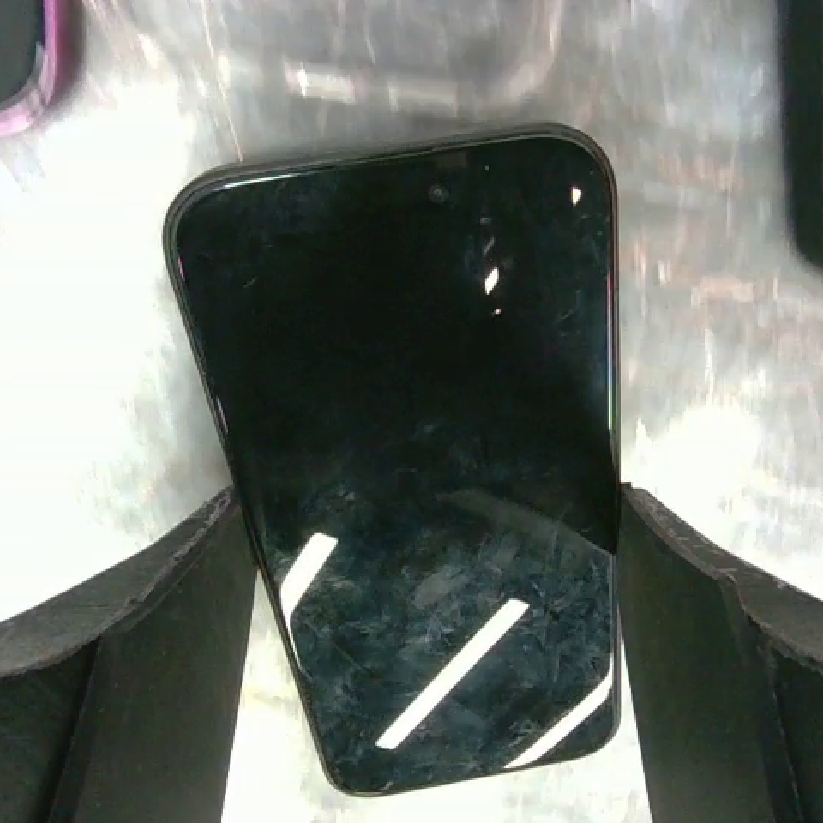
The phone located at 393,275 lies at roughly 0.12 m from the camera.
The physical width of the phone located at 393,275 comes out to 0.07 m.
